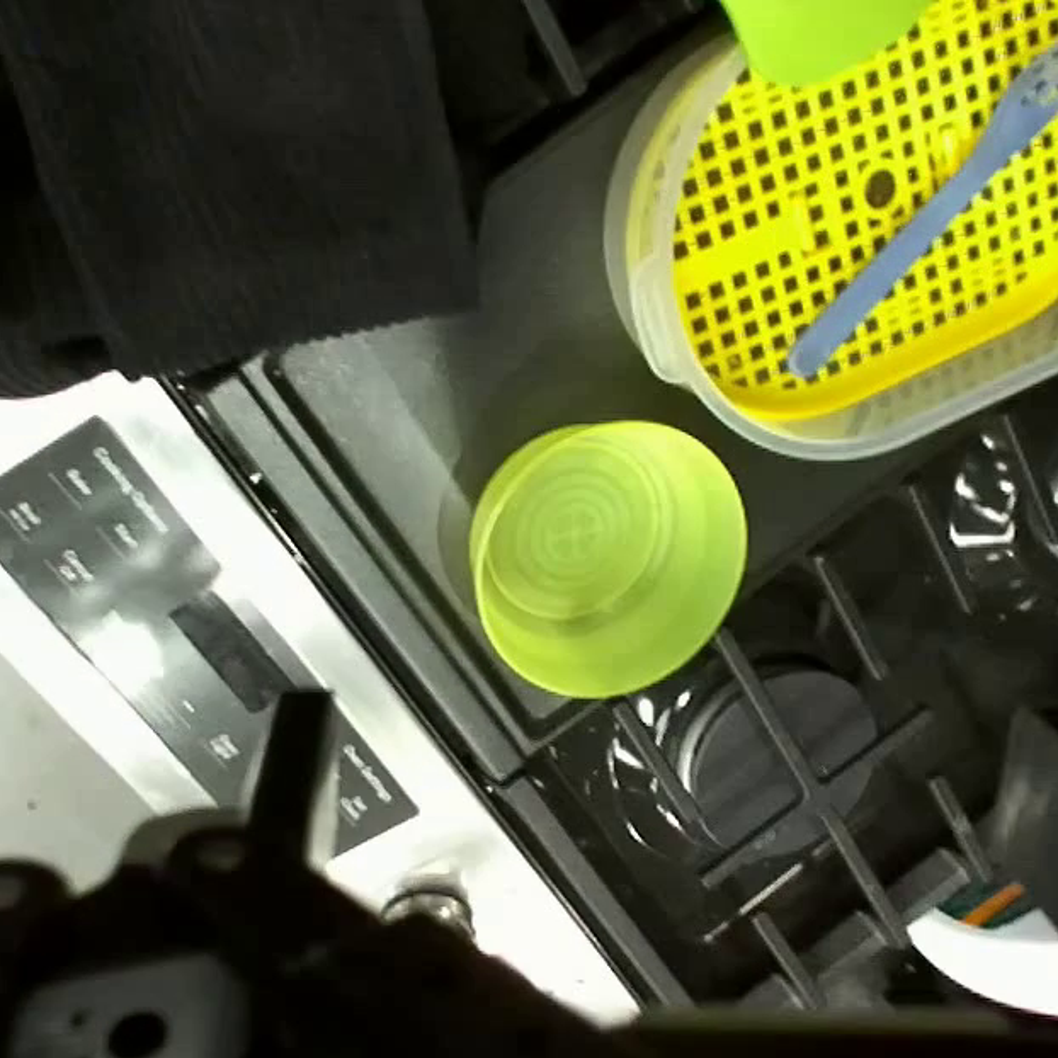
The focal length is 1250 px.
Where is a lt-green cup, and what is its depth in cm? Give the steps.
Pixel: (611, 562)
Opposite edges: (608, 422), (608, 698)
Apparent size = 698 - 422 = 276 px
Real size ≈ 12.1 cm
Distance from the camera = focal length * real size / apparent size = 1250 * 12.1 / 276 = 54.8 cm
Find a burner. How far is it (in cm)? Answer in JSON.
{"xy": [817, 723], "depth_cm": 67.1}
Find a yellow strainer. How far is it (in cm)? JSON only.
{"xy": [808, 220], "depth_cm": 50.4}
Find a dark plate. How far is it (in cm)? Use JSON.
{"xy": [536, 339], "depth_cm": 51.3}
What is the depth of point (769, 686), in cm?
65.0
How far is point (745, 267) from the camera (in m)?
0.50
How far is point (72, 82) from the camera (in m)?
0.34
